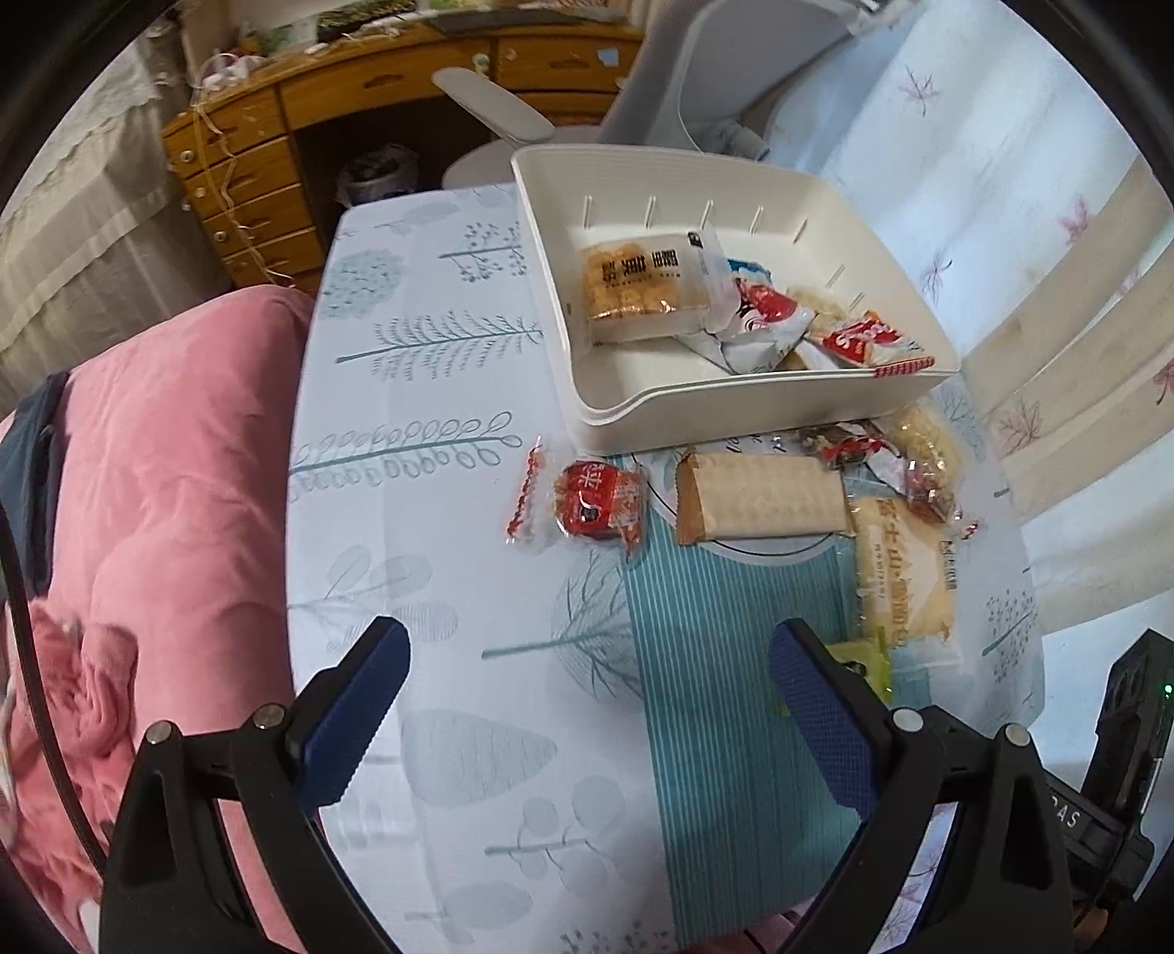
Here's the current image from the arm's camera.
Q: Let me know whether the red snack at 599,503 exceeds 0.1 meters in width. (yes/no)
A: no
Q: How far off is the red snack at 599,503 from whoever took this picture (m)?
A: 0.240 meters
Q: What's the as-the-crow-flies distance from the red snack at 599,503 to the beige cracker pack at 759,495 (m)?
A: 0.105 meters
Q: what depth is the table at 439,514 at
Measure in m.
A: 0.259 meters
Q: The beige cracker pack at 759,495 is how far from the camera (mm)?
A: 267 millimeters
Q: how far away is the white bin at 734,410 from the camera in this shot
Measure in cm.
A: 24.4 centimeters
